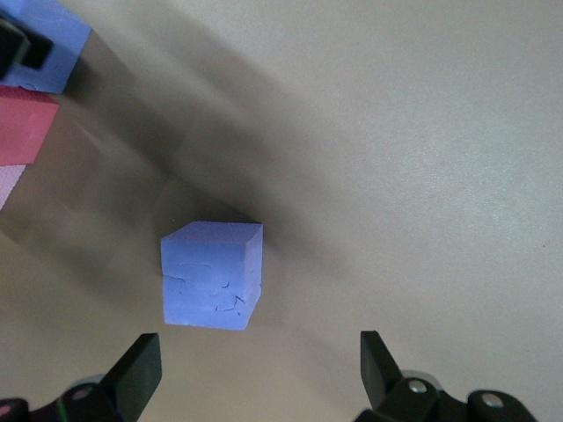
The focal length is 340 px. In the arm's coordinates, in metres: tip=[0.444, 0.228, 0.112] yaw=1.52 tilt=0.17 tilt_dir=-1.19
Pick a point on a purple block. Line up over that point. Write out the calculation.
Purple block: pixel (212, 259)
Spot straight below the gripper: (291, 259)
Gap right in the picture ≈ -0.045 m
Gap up in the picture ≈ 0.017 m
Picture right, in the arm's axes = (cos(yaw), sin(yaw)) = (cos(1.52), sin(1.52)) = (0.051, 0.999)
Picture up, in the arm's axes = (-sin(yaw), cos(yaw)) = (-0.999, 0.051)
Move = gap right × picture right + gap up × picture up = -0.045 × (0.051, 0.999) + 0.017 × (-0.999, 0.051) = (-0.019, -0.044) m
Target = tip + move = (0.444, 0.228) + (-0.019, -0.044) = (0.425, 0.184) m
Length of the move = √((-0.019)² + (-0.044)²) = 0.048 m
Lined up to begin with (within 0.02 m)? 0.048 ≥ 0.02, so no
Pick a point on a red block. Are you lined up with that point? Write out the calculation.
Red block: pixel (28, 112)
Spot straight below the gripper: (291, 259)
Gap right in the picture ≈ -0.195 m
Gap up in the picture ≈ 0.119 m
Picture right, in the arm's axes = (cos(yaw), sin(yaw)) = (cos(1.52), sin(1.52)) = (0.051, 0.999)
Picture up, in the arm's axes = (-sin(yaw), cos(yaw)) = (-0.999, 0.051)
Move = gap right × picture right + gap up × picture up = -0.195 × (0.051, 0.999) + 0.119 × (-0.999, 0.051) = (-0.129, -0.189) m
Target = tip + move = (0.444, 0.228) + (-0.129, -0.189) = (0.315, 0.039) m
Length of the move = √((-0.129)² + (-0.189)²) = 0.229 m
Lined up (within 0.02 m)? 0.229 ≥ 0.02, so no
